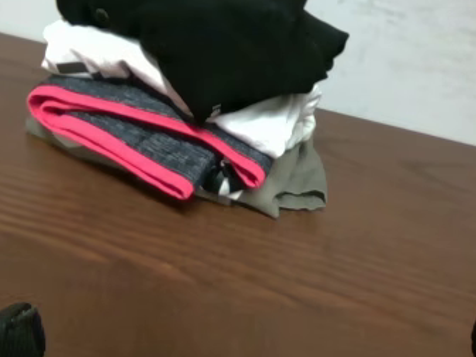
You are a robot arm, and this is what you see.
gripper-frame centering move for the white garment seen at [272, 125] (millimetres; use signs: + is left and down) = (-9, 57)
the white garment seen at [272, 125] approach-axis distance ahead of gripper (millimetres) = 260
